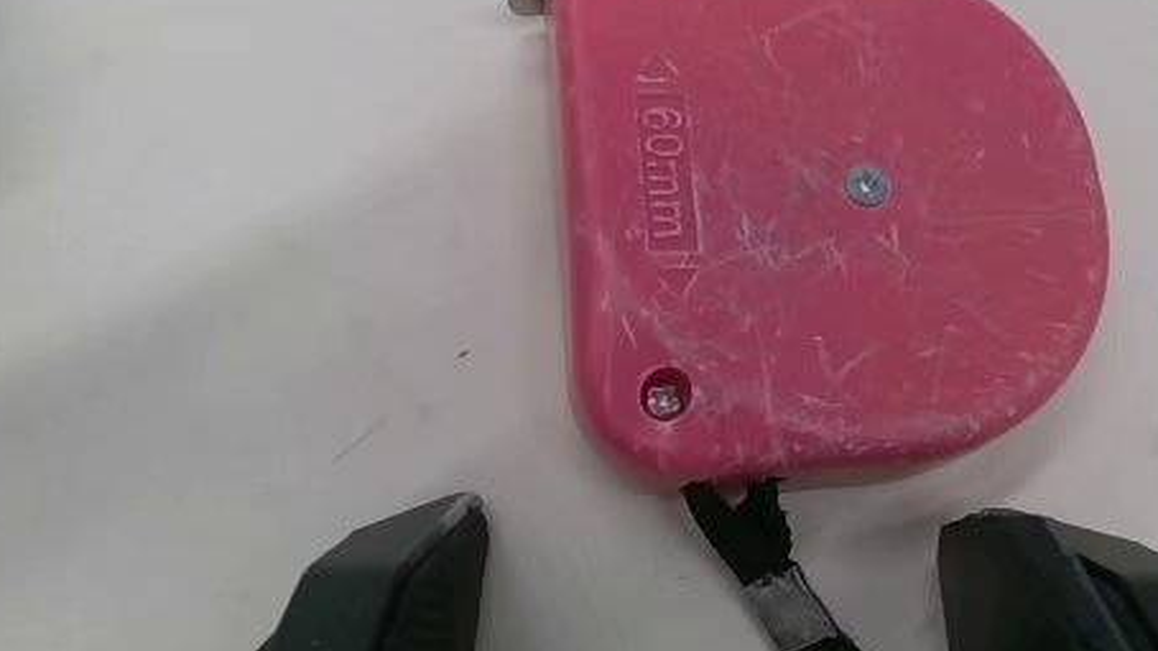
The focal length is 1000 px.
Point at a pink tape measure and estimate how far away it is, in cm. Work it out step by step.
Location: (825, 200)
Edge pixels: (564, 223), (1094, 161)
Span in the image = sqrt((1094 - 564)^2 + (223 - 161)^2) = 534 px
Actual span ≈ 5.5 cm
Distance from the camera = focal length * actual span / span in the image = 1000 * 5.5 / 534 = 10.3 cm
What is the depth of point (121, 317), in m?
0.11
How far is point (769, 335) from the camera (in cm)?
9.1
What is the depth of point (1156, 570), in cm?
7.6
